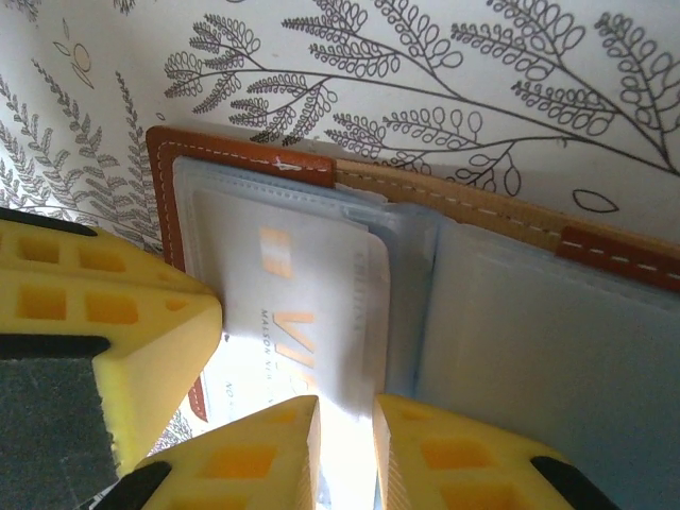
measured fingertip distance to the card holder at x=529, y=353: 1.7 in
